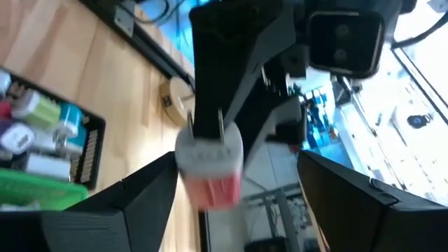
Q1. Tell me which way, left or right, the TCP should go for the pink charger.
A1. Left.

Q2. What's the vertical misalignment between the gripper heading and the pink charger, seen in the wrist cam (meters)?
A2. 0.008m up.

